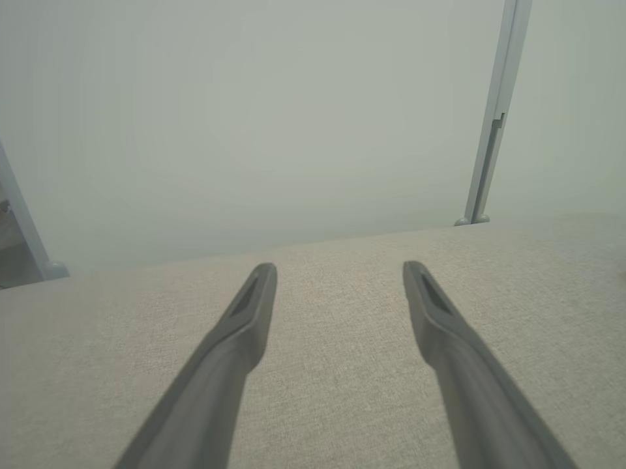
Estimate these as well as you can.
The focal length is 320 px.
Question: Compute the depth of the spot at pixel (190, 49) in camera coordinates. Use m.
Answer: 0.585m

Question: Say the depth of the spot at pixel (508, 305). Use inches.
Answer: 11.3in

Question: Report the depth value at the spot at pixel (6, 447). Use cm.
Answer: 19.7cm

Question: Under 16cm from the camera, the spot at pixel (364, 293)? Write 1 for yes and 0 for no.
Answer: 0

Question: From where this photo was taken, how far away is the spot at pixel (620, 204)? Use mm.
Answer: 929mm

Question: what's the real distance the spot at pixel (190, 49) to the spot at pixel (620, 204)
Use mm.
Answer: 1280mm

